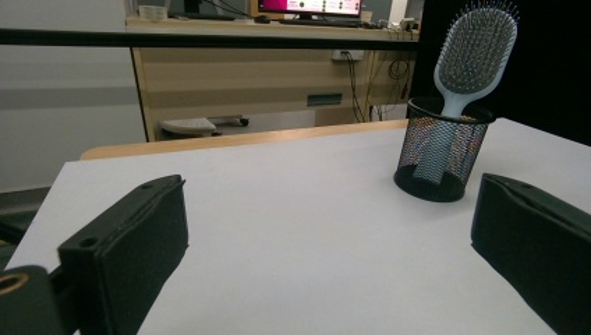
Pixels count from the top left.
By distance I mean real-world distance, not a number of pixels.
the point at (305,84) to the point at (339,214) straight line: 1.35 meters
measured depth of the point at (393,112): 1.84 meters
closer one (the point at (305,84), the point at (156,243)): The point at (156,243)
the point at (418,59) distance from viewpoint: 1.45 meters
